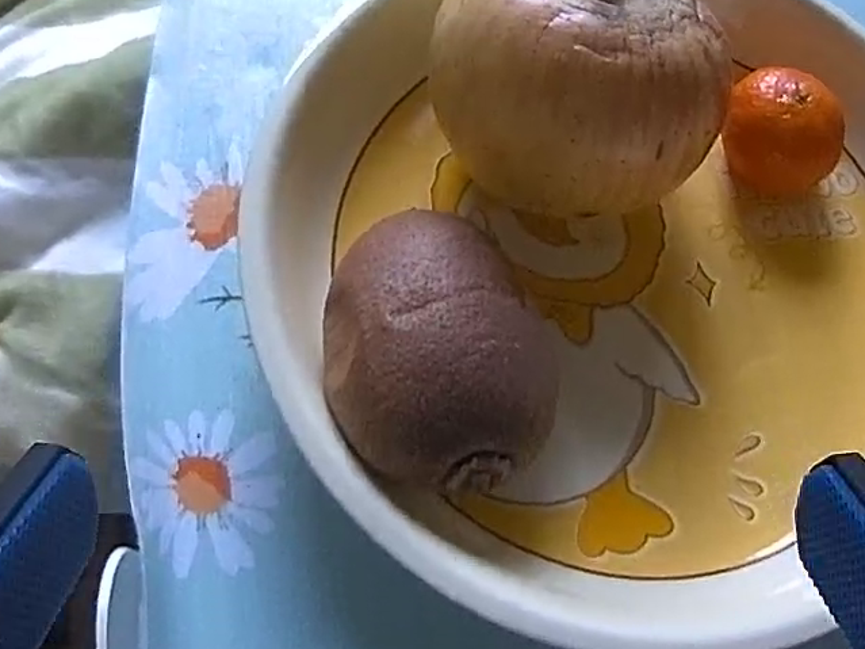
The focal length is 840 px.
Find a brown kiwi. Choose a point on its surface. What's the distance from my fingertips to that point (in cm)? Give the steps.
Where the fingertips would meet: pixel (449, 433), depth ≈ 13.1 cm
Brown kiwi: pixel (437, 361), depth ≈ 15.8 cm
Ahead = object depth − fingertip depth = 15.8 − 13.1 = 2.7 cm
Right of the fingertips ≈ -0.2 cm
Down from the fingertips ≈ -0.7 cm
Total distance = √(ahead² + right² + down²) = √(2.7² + (-0.2)² + (-0.7)²) = 2.8 cm
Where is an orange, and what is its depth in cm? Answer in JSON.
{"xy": [783, 134], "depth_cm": 21.1}
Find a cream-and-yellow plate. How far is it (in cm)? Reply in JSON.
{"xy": [730, 336], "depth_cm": 20.9}
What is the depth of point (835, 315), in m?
0.21
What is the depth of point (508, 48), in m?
0.17
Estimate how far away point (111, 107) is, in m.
0.40
